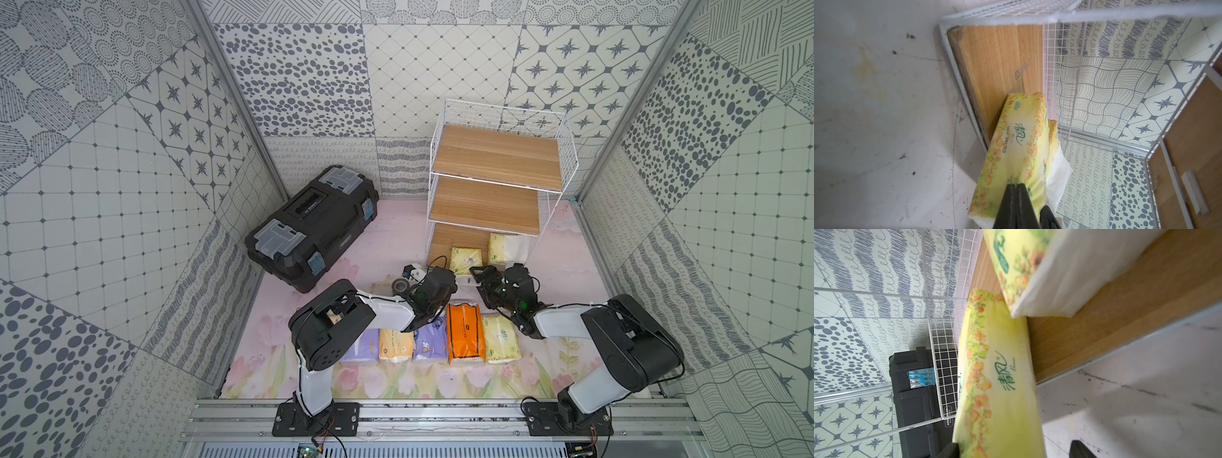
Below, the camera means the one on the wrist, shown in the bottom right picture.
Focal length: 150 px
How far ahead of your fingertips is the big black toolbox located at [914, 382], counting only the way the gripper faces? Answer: about 29.0cm
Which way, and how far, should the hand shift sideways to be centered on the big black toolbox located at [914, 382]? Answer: left 27.4cm
